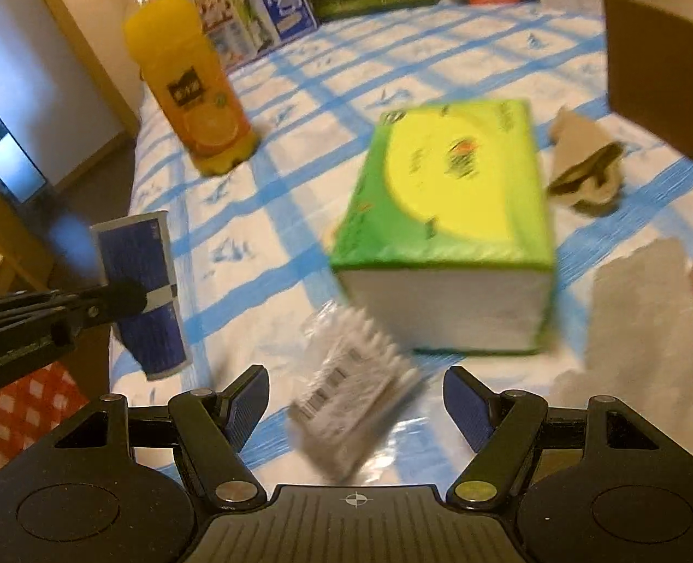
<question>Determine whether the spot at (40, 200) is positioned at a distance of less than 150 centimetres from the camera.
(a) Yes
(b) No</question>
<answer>b</answer>
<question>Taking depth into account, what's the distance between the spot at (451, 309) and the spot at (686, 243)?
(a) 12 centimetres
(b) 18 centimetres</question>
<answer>b</answer>
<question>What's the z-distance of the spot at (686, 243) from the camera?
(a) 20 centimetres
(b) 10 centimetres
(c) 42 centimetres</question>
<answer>a</answer>
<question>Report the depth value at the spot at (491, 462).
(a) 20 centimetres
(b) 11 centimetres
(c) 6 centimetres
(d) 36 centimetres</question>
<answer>c</answer>
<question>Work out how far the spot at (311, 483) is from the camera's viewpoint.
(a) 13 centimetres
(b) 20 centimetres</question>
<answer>b</answer>
